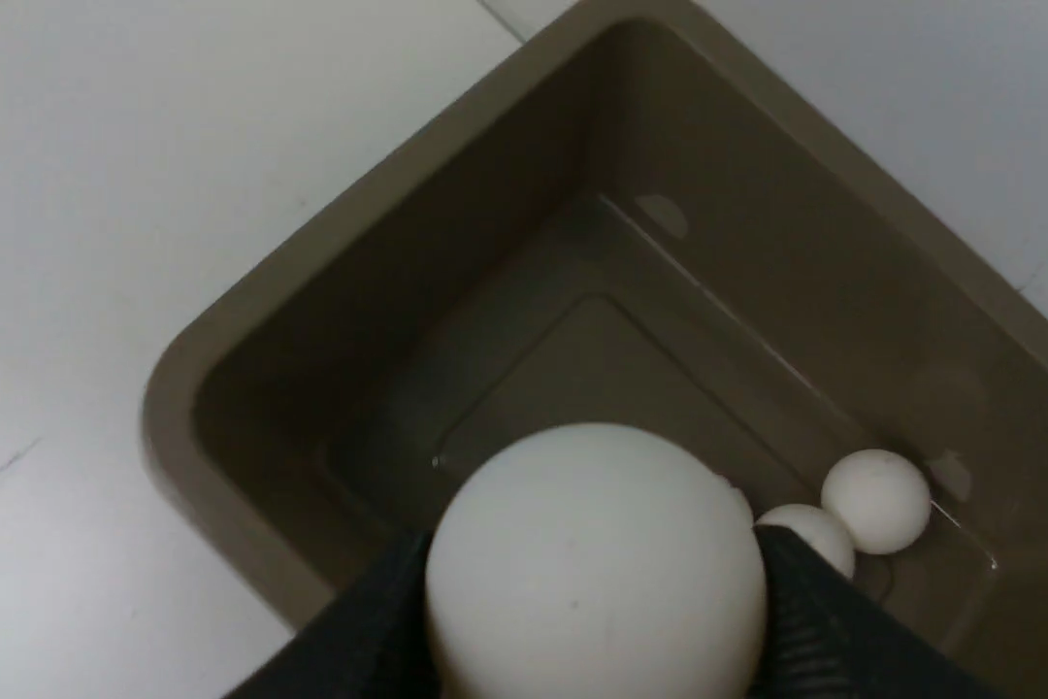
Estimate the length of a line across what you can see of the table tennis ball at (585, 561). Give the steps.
Physical size ≈ 3.5 cm
Edges: (428, 561), (761, 561)
Size in pixels = 761 - 428 = 333 px
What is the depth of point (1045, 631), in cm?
32.3
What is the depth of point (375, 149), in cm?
36.8
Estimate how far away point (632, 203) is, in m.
0.371
